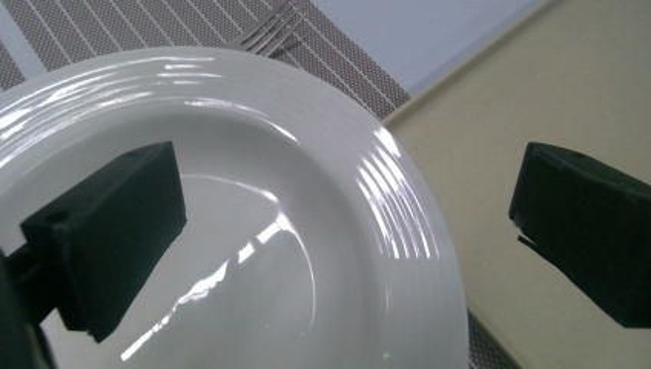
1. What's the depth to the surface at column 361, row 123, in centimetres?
14.5 cm
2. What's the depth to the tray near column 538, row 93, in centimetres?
19.7 cm
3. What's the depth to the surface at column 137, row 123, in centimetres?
14.4 cm
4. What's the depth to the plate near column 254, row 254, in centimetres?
14.6 cm
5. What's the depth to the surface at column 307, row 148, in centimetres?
14.5 cm
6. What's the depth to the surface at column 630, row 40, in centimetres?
21.9 cm
